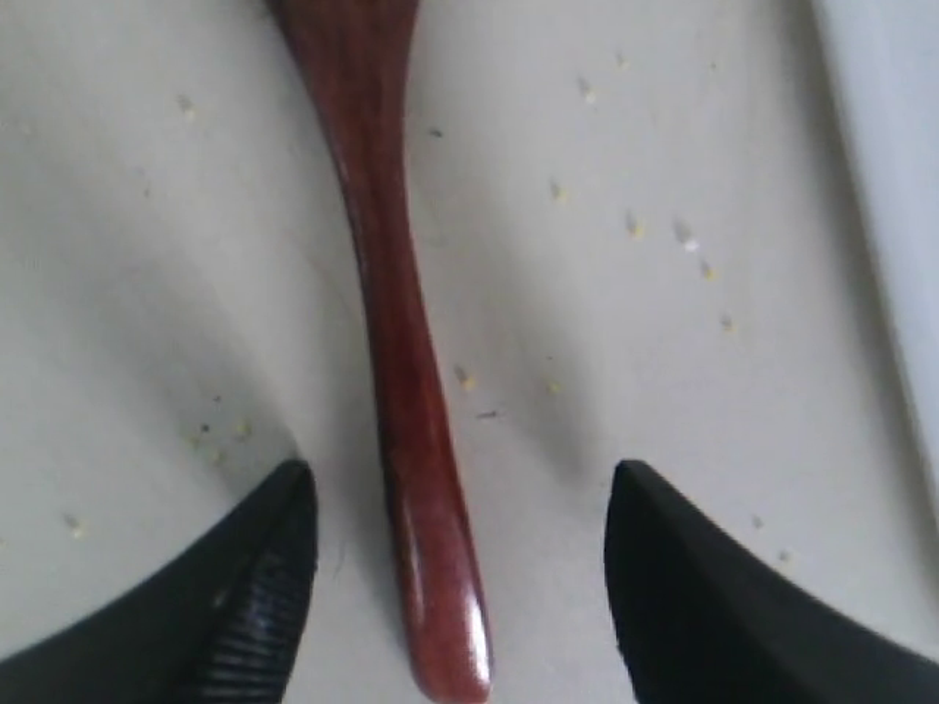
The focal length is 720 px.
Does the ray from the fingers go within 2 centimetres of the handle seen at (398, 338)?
No
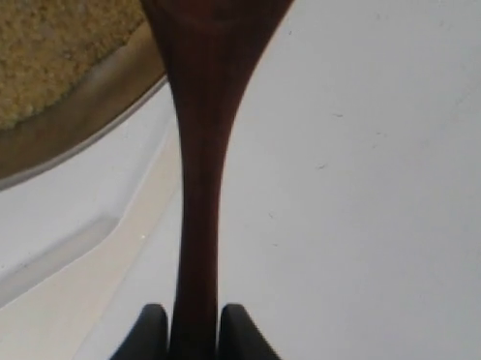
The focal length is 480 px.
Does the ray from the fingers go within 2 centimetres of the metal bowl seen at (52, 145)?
No
